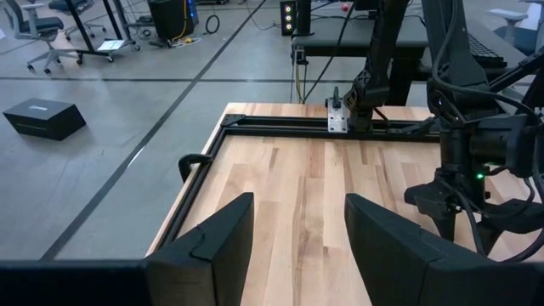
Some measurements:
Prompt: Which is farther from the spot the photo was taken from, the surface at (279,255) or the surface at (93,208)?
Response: The surface at (93,208)

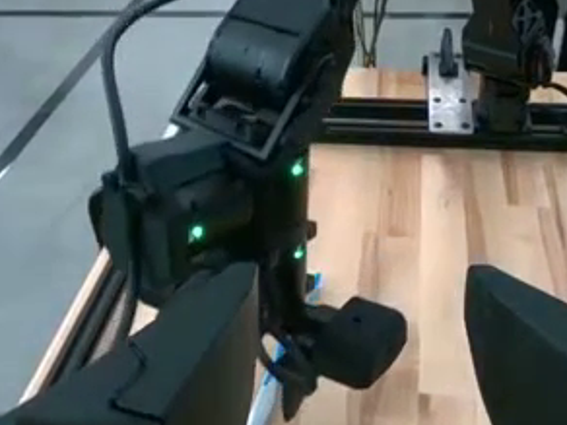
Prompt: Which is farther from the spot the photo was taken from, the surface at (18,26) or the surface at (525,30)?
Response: The surface at (18,26)

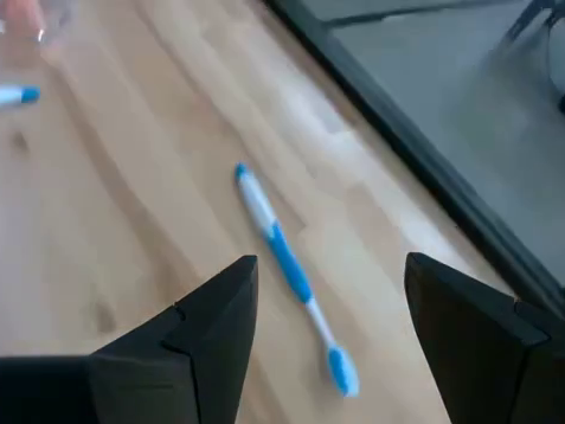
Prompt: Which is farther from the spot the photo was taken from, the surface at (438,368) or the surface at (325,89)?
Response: The surface at (325,89)

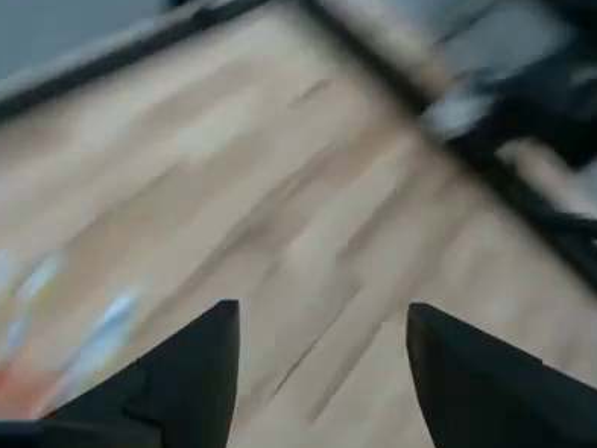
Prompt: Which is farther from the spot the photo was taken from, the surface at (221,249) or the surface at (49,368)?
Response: The surface at (221,249)

